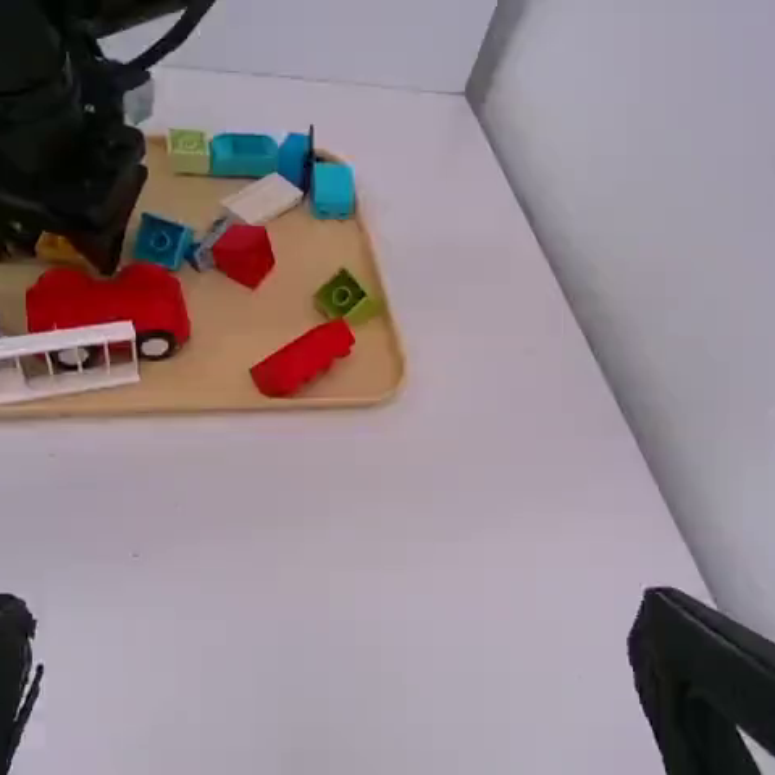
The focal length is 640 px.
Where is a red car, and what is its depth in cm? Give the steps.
Location: (141, 294)
Endpoints: (26, 311), (186, 311)
Span in the image = 186 − 26 = 160 px
True span ≈ 9.4 cm
Depth = focal length × true span ÷ span in the image = 640 × 9.4 ÷ 160 = 37.6 cm
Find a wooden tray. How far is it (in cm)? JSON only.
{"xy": [241, 323], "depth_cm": 44.0}
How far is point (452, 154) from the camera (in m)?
0.63
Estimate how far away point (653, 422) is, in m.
0.48
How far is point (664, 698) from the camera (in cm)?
8.6
